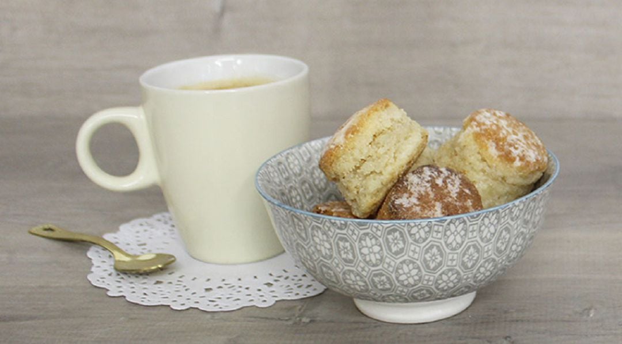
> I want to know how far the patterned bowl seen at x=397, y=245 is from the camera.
562 millimeters.
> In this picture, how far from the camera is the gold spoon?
677 millimeters.
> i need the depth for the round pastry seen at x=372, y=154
604 millimeters.
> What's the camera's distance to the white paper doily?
667 millimeters.
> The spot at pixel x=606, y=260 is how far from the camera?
651 millimeters.
